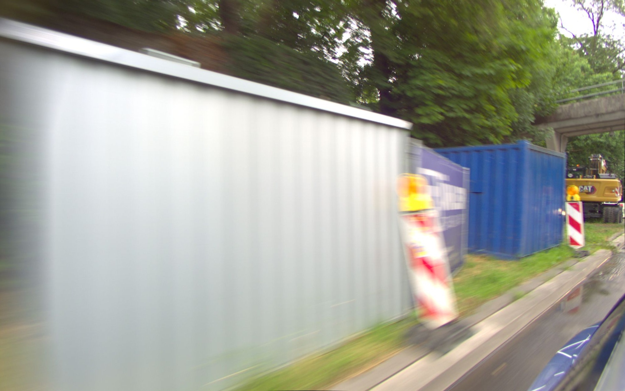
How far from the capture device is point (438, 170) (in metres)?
4.25

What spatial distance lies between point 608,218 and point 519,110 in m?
9.35

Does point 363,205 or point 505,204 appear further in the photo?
point 505,204

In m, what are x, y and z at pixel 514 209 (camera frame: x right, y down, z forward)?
(4.18, 0.35, 6.56)

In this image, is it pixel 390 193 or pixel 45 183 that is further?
pixel 390 193

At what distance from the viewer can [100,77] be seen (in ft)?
5.64

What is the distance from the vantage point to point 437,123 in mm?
11529

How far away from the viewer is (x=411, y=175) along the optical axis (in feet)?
10.8

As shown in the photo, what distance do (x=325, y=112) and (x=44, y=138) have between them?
194 cm

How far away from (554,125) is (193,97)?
1668 cm

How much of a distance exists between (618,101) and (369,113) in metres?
16.7

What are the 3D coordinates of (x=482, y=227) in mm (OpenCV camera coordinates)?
(3778, 738, 7010)

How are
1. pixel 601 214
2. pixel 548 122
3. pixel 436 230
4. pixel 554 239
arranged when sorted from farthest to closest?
pixel 601 214, pixel 548 122, pixel 554 239, pixel 436 230

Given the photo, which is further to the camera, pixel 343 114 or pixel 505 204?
pixel 505 204

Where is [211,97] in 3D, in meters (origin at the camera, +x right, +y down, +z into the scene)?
(-0.64, -0.59, 2.13)

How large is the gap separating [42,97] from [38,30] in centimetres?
29

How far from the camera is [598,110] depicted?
14.1 metres

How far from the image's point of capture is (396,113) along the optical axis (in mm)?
3198

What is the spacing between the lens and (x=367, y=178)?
307cm

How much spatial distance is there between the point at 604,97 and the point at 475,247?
12598mm

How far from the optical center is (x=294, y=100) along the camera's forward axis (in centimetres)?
250

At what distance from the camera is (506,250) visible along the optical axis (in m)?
6.67

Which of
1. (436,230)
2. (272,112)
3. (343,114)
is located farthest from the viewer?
(436,230)
